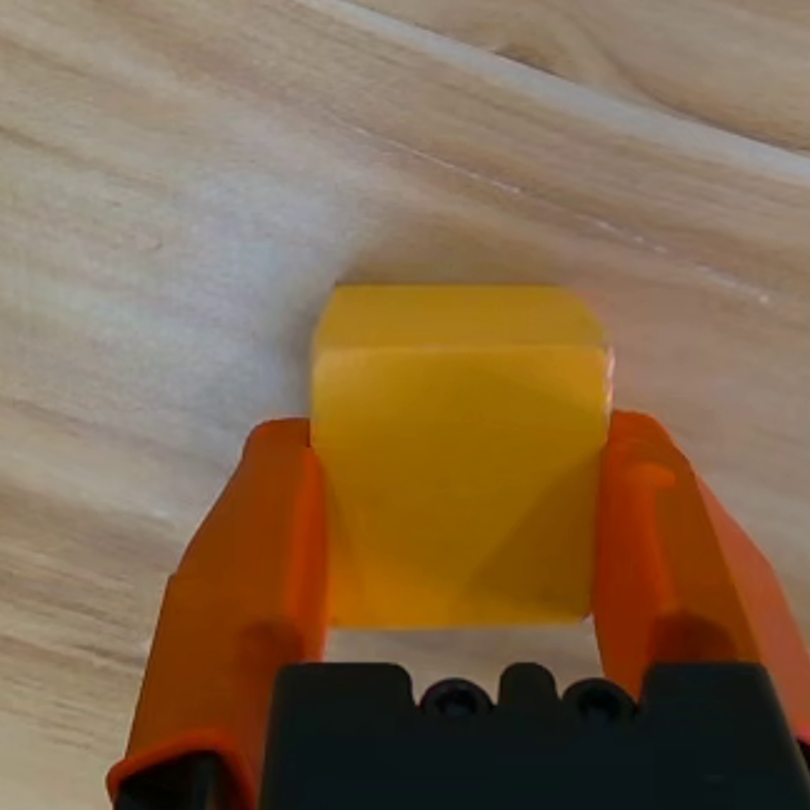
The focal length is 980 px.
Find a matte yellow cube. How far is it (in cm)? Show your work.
Location: (461, 398)
Endpoints: (318, 456), (598, 456)
Apparent size = 598 - 318 = 280 px
Actual size ≈ 3.8 cm
Depth = focal length × actual size / apparent size = 980 × 3.8 / 280 = 13.3 cm
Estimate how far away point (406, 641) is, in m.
0.175
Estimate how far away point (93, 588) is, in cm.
17.7
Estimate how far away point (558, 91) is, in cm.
15.1
